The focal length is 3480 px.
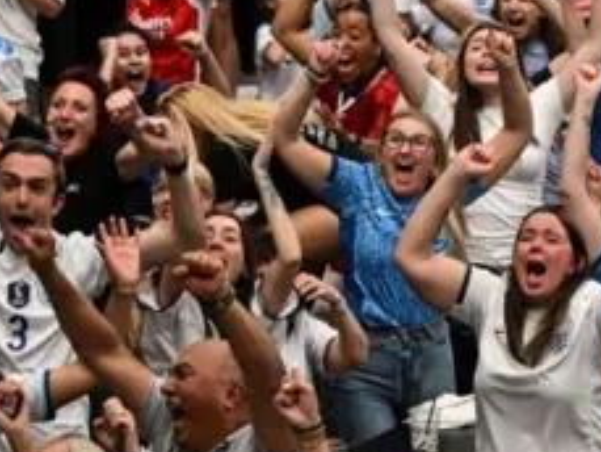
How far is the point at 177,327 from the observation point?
9.99 m

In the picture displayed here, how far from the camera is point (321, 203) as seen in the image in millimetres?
11219

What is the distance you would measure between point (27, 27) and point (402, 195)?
3.64 metres

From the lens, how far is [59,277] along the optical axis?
8998 millimetres

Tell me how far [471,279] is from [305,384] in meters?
1.33

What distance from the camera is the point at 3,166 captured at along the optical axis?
9.74 metres

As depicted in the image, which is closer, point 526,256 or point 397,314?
point 526,256

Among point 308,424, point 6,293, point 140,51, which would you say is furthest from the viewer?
point 140,51

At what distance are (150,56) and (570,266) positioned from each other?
14.7ft

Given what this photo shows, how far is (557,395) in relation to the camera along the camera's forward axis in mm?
8877

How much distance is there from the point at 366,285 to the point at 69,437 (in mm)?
2251

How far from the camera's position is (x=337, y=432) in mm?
10710

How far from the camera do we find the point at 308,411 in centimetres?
805

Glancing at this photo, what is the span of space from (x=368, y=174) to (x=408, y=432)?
2.65 feet

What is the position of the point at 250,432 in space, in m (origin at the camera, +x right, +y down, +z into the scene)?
(-0.12, 0.51, 8.60)

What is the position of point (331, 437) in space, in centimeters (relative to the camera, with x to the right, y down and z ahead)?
(9, 64, 1050)

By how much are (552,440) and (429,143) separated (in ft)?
5.71

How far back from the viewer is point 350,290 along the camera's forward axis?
10.7 meters

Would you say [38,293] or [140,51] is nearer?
[38,293]

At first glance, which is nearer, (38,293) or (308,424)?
(308,424)

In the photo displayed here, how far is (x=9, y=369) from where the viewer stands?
33.1 ft

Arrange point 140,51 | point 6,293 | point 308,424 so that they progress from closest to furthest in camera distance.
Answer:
1. point 308,424
2. point 6,293
3. point 140,51

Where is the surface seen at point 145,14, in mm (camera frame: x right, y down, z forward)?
(-605, -828, 13681)
